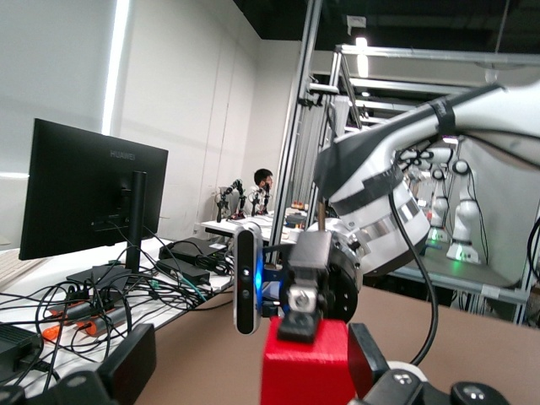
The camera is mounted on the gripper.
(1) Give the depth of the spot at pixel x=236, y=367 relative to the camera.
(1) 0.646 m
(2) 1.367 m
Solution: (1)
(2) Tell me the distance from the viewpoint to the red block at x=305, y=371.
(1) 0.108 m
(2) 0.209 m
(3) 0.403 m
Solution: (2)
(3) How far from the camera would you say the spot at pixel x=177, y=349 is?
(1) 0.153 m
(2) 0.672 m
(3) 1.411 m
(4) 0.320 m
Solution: (2)
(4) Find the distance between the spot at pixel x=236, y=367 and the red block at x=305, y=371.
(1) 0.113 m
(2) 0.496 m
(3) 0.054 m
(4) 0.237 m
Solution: (2)
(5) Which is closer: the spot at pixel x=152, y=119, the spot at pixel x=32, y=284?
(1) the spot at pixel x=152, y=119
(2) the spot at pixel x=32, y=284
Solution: (2)
